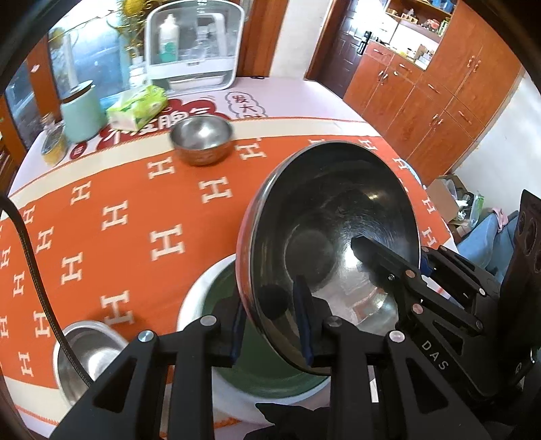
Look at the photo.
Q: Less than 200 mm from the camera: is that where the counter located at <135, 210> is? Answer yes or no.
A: no
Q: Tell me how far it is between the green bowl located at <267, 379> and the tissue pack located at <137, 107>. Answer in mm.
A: 522 mm
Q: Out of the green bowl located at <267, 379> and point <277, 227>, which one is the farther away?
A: the green bowl located at <267, 379>
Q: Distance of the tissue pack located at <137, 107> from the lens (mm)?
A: 319 mm
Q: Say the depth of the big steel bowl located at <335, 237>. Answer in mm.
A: 148 mm
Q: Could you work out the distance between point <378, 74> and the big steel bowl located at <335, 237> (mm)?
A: 2174 mm
